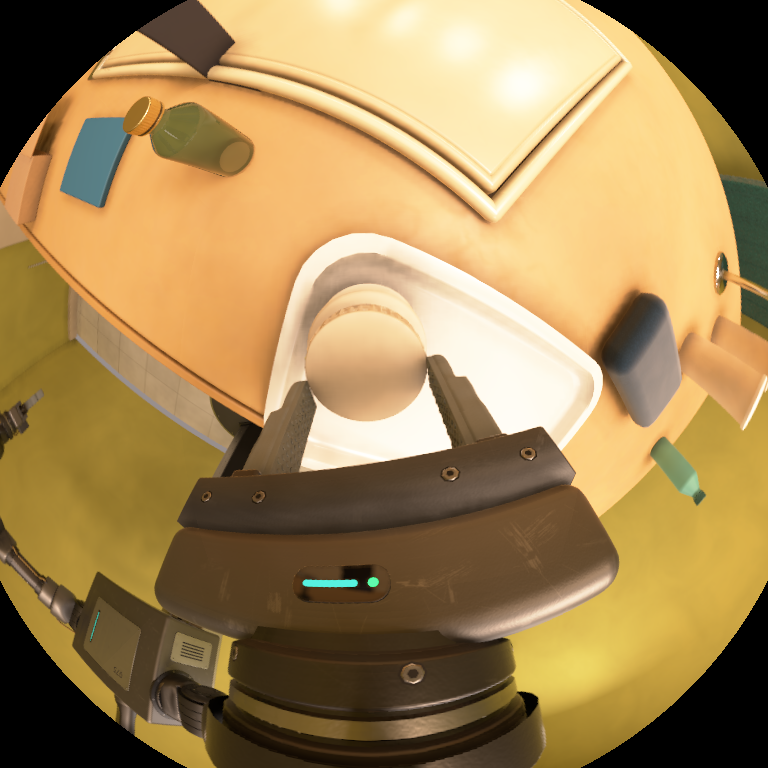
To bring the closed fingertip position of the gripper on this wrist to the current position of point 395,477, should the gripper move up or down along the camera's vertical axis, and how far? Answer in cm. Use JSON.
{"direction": "down", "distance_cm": 2.3}

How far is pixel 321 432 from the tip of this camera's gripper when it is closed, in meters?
0.163

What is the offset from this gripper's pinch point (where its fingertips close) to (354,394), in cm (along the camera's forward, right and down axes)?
(0.2, -0.9, 0.7)

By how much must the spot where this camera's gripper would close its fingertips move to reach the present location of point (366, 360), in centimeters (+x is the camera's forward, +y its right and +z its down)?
(-0.8, -0.1, -1.2)

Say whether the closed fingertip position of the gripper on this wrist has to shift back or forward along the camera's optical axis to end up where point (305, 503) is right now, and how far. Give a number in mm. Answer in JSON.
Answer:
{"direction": "back", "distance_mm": 95}

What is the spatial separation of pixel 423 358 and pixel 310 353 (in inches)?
2.51

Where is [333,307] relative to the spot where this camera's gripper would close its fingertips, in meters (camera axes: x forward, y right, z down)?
(0.004, -0.023, -0.047)

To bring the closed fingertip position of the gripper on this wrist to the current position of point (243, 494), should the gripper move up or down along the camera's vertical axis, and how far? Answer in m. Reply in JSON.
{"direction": "down", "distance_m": 0.032}

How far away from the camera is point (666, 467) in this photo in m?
0.333

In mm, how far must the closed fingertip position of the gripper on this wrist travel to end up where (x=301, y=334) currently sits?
97

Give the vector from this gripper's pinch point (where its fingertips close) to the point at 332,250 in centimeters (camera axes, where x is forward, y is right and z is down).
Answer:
(2.3, -3.0, -10.0)

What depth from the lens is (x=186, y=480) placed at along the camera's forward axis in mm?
1200

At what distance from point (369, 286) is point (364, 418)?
92 millimetres

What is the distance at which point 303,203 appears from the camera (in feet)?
0.583

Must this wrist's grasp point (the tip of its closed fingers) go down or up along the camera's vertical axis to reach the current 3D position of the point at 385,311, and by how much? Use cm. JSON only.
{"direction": "up", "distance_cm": 3.9}

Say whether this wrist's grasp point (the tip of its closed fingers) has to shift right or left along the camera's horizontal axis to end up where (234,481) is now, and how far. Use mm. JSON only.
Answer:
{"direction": "left", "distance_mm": 36}

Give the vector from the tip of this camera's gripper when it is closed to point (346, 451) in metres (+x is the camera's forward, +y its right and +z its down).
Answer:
(0.150, -0.036, 0.082)

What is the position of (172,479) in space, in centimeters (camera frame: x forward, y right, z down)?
(113.1, -127.9, 57.7)

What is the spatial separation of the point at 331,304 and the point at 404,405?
0.079 metres

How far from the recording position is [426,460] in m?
0.063
